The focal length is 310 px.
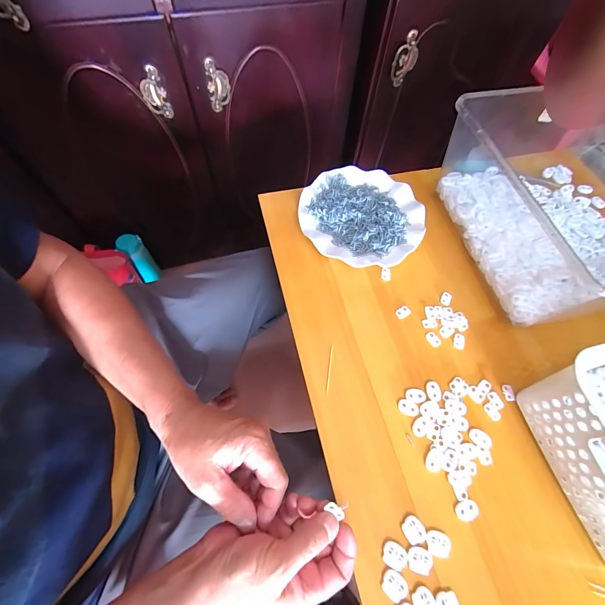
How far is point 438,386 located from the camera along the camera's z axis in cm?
36.6

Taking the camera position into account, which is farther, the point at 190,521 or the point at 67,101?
the point at 67,101

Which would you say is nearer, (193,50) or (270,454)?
(270,454)

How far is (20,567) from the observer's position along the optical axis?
0.674 feet

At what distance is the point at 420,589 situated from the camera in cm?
28.0

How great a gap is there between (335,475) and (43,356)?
0.989 feet

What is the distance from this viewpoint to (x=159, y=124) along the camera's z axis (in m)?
0.60

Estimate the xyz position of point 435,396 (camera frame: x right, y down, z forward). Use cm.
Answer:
(15.5, 10.9, 35.9)

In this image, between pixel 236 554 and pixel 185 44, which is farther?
pixel 185 44

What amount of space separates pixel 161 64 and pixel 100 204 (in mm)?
356

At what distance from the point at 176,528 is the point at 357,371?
0.27m

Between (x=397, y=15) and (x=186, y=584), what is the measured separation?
2.626 ft

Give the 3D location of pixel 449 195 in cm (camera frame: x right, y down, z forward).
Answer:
(22.6, -16.5, 47.7)

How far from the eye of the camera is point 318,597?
255 mm

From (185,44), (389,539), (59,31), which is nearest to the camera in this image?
(389,539)

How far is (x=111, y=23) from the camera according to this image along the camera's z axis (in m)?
0.46

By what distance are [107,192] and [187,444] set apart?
67.4 centimetres

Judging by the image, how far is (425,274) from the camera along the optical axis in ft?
1.43

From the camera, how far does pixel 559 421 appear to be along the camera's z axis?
0.30 meters

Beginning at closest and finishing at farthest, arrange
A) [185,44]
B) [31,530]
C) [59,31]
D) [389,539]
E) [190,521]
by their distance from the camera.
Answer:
[31,530]
[389,539]
[190,521]
[59,31]
[185,44]

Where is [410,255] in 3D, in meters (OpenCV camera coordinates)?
(0.154, -0.066, 0.439)

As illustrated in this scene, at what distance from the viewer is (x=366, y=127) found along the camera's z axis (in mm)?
703

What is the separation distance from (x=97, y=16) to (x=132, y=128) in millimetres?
179
